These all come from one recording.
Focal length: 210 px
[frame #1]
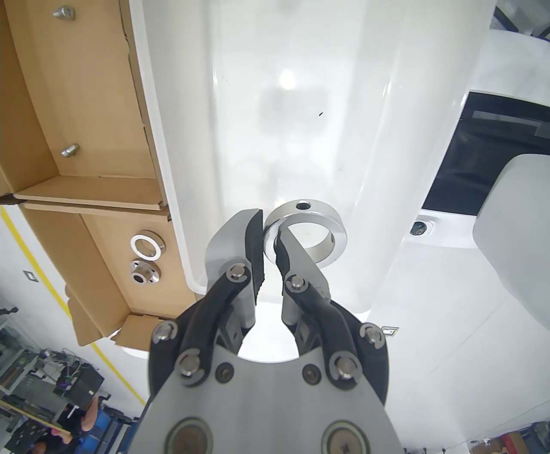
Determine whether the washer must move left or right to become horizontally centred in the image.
right
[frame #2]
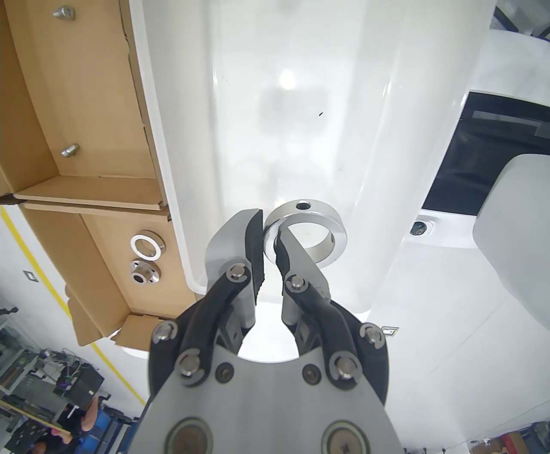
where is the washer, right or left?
left
